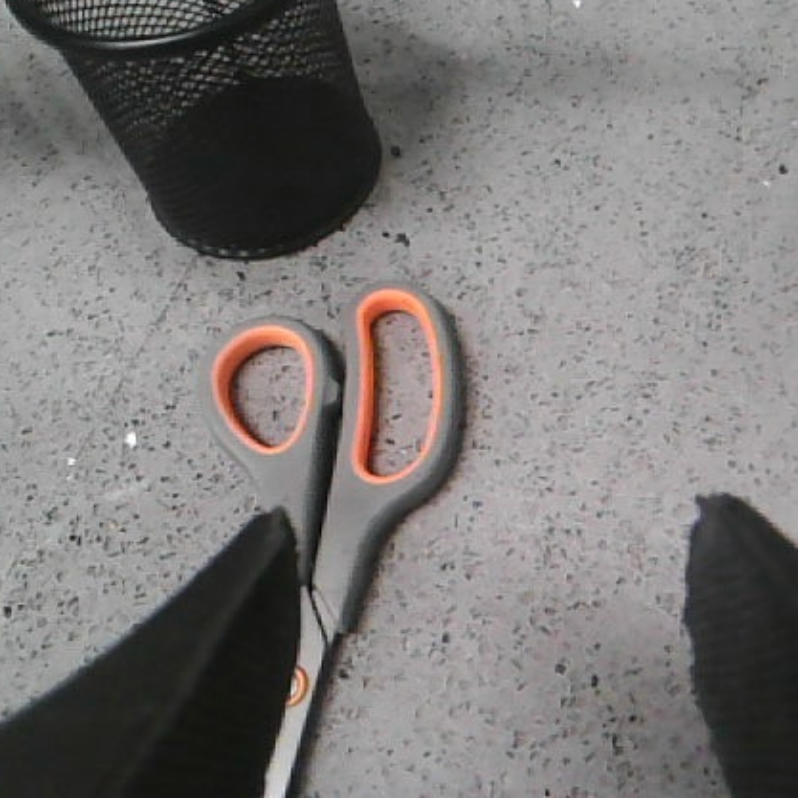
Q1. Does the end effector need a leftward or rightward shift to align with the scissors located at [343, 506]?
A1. Left.

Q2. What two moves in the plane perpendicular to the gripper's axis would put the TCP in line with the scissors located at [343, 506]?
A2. 4.2 centimetres left, 6.7 centimetres down.

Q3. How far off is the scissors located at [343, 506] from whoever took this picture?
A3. 25.6 centimetres.

